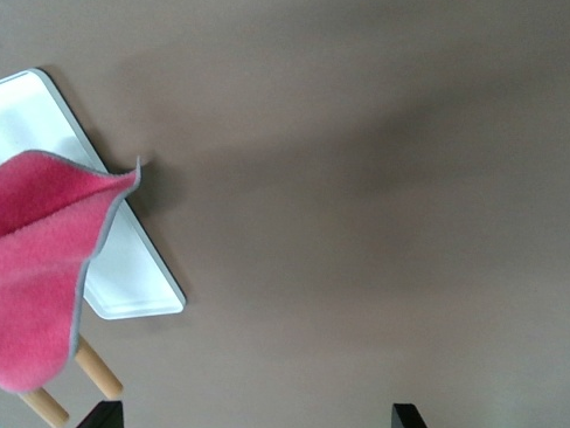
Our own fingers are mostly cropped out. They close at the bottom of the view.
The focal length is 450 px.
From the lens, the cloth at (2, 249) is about 277 mm away.
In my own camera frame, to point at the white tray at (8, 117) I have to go up.
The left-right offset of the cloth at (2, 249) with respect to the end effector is 166 mm to the left.
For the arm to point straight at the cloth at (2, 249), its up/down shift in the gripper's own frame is 46 mm up.
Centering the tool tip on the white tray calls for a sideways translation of 208 mm to the left.
